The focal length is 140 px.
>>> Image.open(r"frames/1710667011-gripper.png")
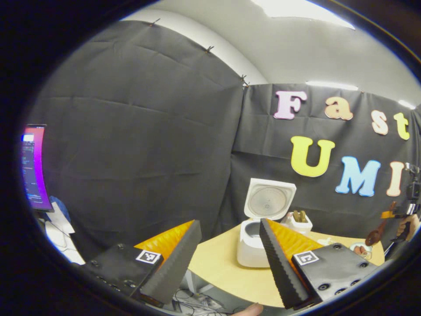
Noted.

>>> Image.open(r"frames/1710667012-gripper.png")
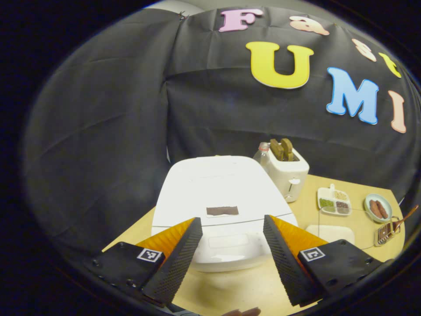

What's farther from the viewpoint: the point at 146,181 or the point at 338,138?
point at 146,181
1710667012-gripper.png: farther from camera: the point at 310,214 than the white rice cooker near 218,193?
yes
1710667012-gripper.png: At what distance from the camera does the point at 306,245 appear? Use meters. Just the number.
0.064
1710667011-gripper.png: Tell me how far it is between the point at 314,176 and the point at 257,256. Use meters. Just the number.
0.804
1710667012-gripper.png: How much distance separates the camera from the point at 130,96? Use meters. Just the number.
0.622
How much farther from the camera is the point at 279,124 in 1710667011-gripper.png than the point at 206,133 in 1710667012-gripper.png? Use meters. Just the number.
0.249
